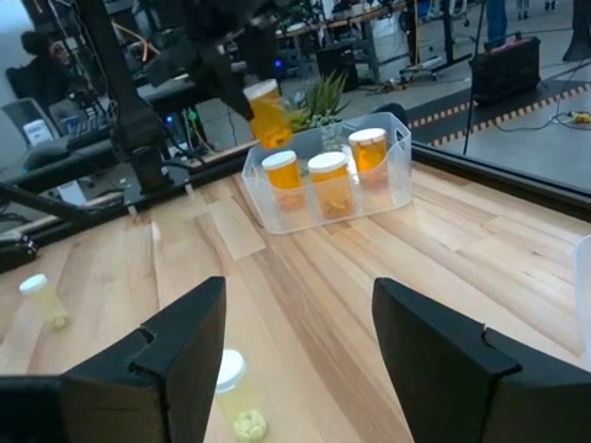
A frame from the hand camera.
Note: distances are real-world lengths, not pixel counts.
The Euclidean distance from the point at x=466, y=143 to the point at x=356, y=153 measures 227.5 cm.
Along the camera's viewing axis, the point at x=429, y=105 is 352.0 cm out.
The estimated distance from the point at x=496, y=112 to the point at x=429, y=105 is 61.0 cm.
